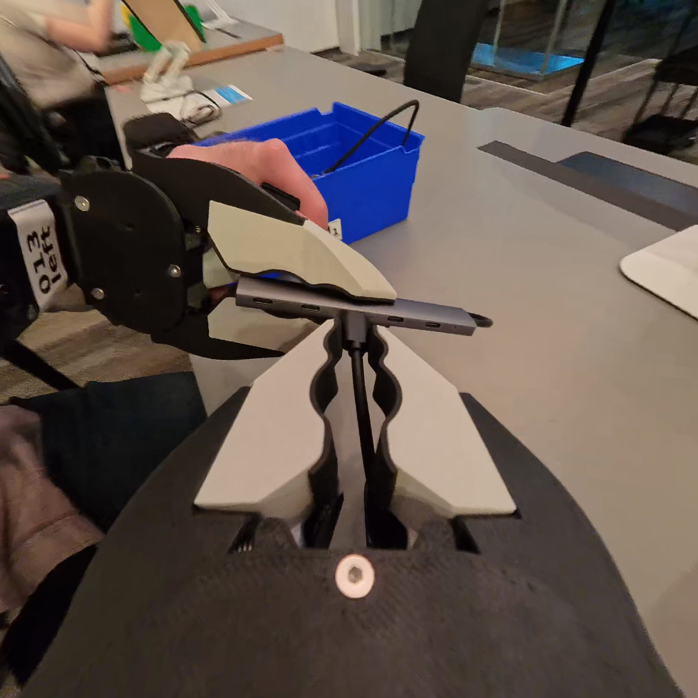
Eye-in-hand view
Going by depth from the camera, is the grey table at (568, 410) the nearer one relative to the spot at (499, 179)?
Yes.

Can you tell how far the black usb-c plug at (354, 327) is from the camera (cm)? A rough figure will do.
Roughly 15 cm from the viewpoint.

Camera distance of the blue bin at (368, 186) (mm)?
I'd estimate 383 mm.

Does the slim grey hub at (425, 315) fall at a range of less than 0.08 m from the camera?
No.

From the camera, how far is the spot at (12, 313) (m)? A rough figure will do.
0.11 m.

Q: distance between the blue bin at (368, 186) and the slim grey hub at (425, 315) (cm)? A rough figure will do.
Around 28 cm.

